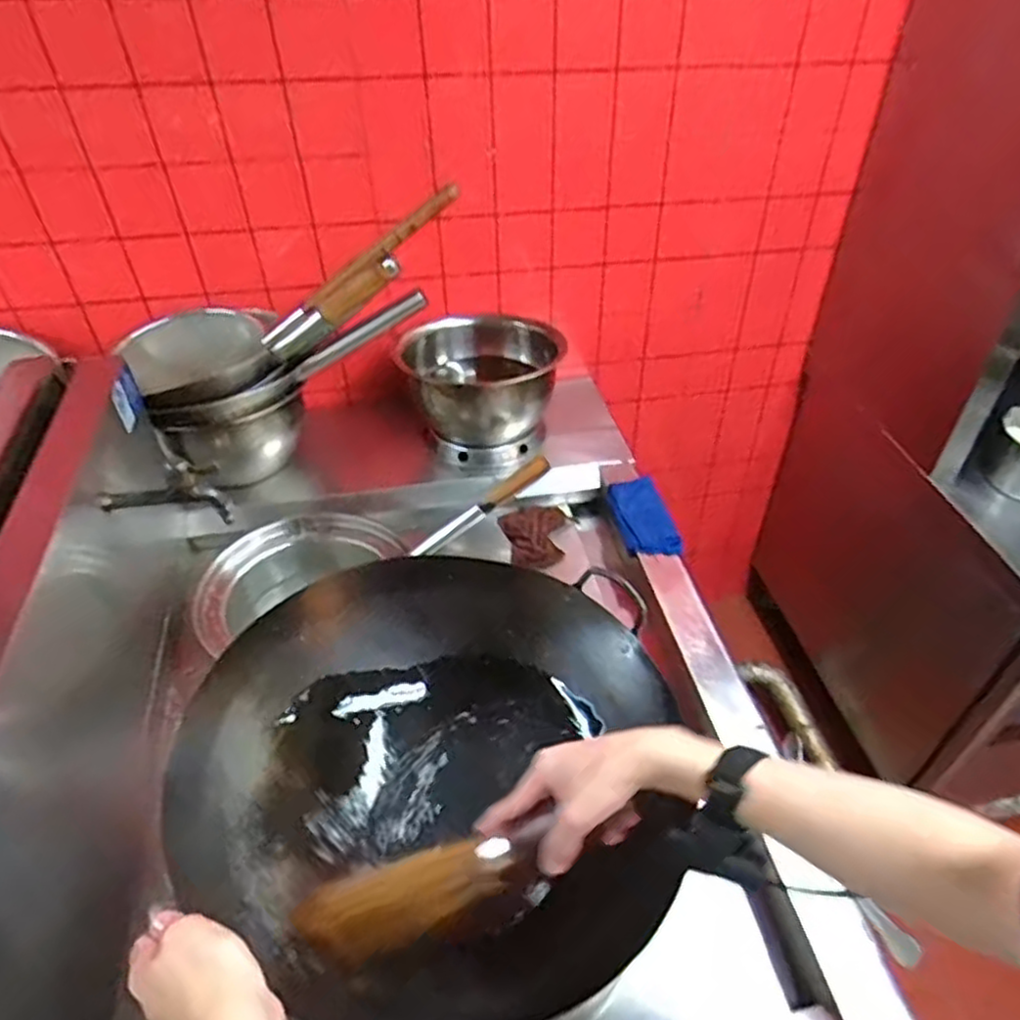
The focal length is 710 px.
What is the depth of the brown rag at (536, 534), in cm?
120.7
